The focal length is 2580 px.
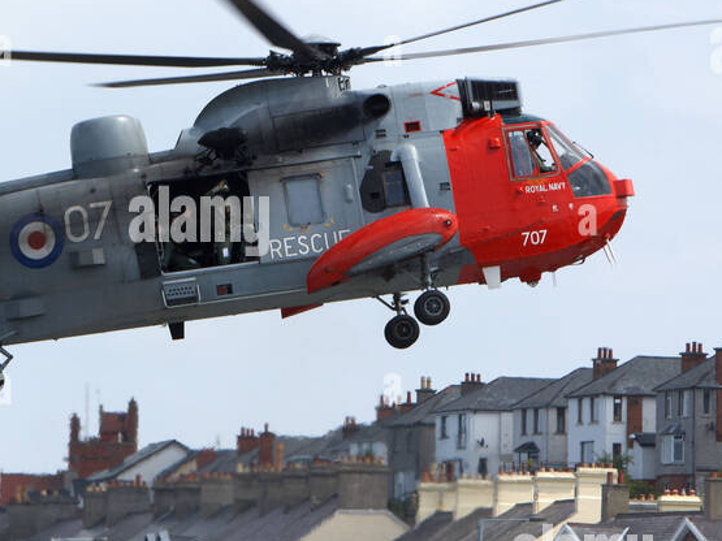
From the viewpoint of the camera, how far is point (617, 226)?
40.2 meters

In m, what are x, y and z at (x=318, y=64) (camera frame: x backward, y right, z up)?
(-38.05, -0.63, 3.04)

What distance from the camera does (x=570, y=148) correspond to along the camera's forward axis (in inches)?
1568

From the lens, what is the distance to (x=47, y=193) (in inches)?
1457

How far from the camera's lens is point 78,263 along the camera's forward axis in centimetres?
3670

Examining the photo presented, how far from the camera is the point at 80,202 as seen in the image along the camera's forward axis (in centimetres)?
3686

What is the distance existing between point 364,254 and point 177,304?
2.77 meters

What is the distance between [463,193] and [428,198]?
71 cm

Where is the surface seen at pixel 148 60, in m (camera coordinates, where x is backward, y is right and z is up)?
(-35.40, -2.92, 2.89)

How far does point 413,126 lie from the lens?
3804 cm

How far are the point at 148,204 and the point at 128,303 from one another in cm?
145

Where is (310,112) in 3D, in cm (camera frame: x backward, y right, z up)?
(-3732, -73, 229)

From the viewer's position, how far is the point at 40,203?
121 ft

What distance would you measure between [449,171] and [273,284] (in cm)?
323

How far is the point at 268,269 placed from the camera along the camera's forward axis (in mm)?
36959

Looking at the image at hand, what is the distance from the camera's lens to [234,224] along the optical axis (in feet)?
121

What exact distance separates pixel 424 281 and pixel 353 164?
2.02 metres

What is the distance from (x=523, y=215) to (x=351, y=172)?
297 centimetres
